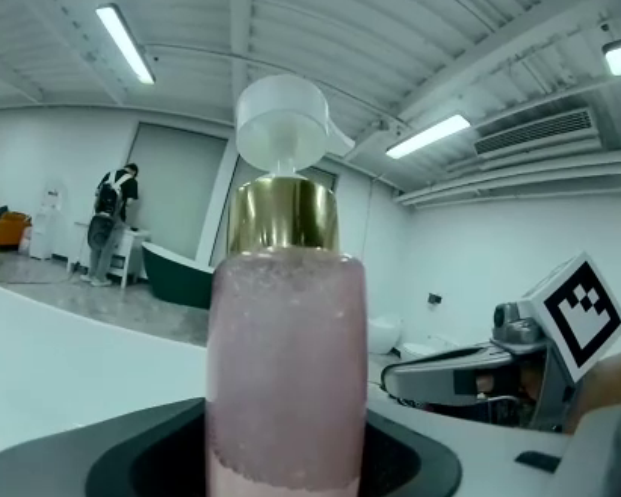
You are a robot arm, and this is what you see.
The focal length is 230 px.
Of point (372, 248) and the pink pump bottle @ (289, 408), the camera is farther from point (372, 248).
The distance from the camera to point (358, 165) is 3.64 m.
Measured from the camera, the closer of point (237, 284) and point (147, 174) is point (237, 284).
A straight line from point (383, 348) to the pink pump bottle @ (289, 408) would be 3.65 m long.
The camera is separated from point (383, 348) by 3.23 m.
